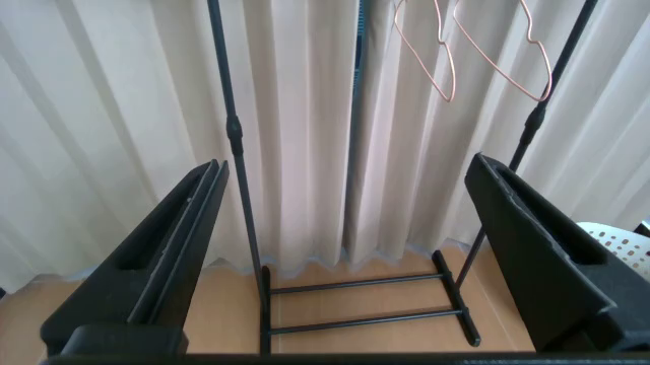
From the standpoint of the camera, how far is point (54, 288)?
138.0 centimetres

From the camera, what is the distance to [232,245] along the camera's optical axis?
52.75 inches

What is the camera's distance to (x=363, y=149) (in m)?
1.036

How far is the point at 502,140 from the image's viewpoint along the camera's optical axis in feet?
3.780

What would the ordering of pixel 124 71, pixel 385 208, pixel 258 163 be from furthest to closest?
pixel 385 208 > pixel 258 163 > pixel 124 71

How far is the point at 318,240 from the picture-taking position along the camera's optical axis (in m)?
1.368

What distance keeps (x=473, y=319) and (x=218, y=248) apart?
3.446 ft

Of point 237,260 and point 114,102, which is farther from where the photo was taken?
point 237,260

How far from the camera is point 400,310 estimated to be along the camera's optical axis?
4.252ft

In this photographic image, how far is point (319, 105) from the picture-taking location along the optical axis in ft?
3.187

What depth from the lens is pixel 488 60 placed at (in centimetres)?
91.0

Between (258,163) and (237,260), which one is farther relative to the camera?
(237,260)

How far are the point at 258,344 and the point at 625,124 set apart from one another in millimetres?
1498

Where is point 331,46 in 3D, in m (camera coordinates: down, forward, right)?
(-0.346, 0.843, 0.027)

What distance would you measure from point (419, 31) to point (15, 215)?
56.24 inches

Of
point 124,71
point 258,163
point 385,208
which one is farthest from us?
point 385,208

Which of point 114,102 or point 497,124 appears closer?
point 114,102

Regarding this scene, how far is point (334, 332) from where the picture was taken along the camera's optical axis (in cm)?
123.2

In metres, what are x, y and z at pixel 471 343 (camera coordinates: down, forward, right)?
(0.589, 1.192, 0.548)

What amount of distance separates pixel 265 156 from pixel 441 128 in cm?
58.7

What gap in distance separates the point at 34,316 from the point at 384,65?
1.588 metres

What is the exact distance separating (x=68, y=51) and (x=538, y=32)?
4.012 ft

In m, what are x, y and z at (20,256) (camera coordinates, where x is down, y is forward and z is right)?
(0.290, 1.273, -1.161)
